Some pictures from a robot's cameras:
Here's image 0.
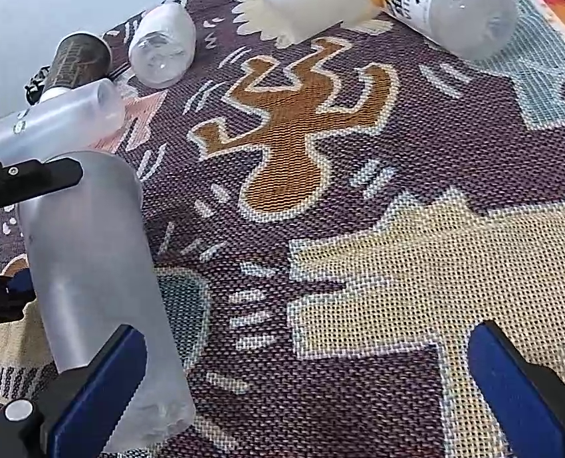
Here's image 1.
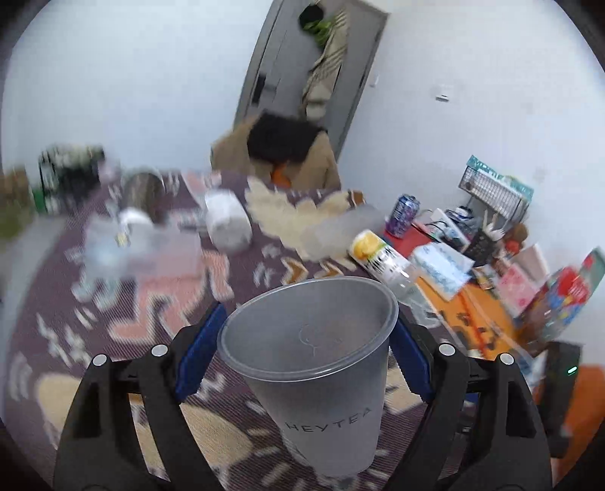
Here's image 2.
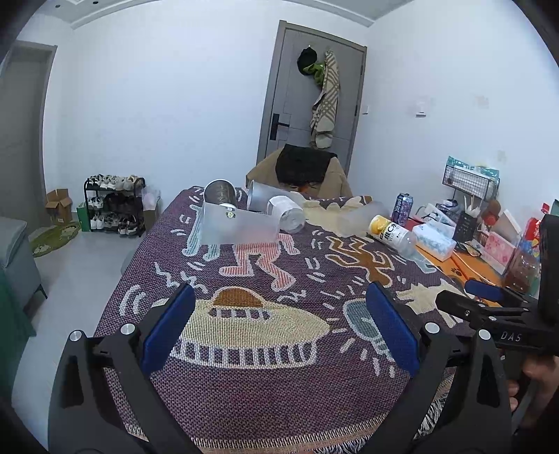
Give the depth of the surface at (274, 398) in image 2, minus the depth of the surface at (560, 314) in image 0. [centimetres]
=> 2.7
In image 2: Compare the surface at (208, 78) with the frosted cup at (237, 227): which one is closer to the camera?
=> frosted cup at (237, 227)
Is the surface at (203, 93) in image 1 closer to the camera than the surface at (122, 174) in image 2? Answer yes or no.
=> Yes.
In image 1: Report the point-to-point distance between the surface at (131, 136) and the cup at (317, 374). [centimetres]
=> 192.6
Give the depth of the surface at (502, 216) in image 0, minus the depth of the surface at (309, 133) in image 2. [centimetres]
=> -164.6
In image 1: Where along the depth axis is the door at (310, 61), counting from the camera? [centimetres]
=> 131.9
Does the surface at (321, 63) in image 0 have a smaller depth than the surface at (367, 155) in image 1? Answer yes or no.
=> Yes.
